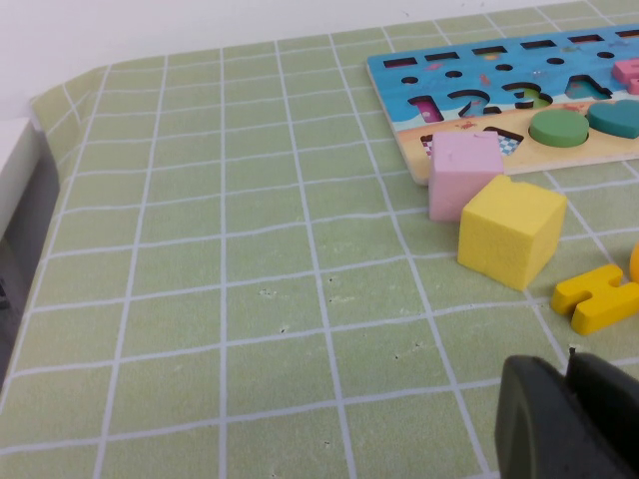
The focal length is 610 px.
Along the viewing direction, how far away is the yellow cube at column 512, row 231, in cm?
approximately 28.0cm

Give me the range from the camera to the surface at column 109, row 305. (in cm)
approximately 31.2cm

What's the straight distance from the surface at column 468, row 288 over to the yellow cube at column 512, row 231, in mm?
approximately 39mm

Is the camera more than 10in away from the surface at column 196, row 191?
yes

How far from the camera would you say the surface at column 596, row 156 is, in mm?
approximately 376mm

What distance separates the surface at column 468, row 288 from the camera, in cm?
approximately 30.2cm

